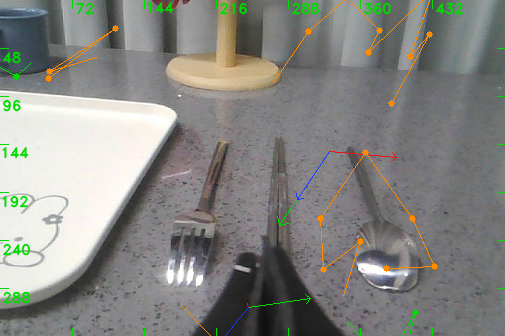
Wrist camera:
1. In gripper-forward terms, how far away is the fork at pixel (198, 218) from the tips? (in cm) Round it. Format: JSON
{"answer_cm": 14}
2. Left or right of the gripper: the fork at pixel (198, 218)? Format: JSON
{"answer": "left"}
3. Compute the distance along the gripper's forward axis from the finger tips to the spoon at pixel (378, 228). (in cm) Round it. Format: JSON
{"answer_cm": 16}
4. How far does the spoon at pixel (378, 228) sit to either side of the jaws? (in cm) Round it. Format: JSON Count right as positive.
{"right_cm": 7}
